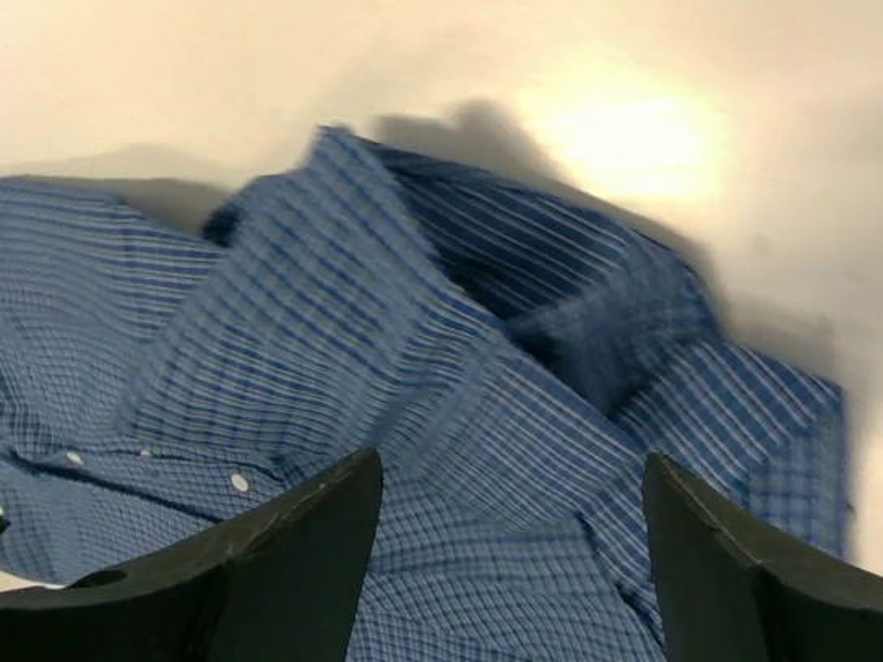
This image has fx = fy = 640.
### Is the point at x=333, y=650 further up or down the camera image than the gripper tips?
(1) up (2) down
2

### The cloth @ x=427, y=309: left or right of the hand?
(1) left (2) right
1

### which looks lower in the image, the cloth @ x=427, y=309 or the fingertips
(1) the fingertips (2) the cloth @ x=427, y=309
1

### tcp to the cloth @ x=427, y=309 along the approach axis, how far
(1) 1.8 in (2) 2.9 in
2

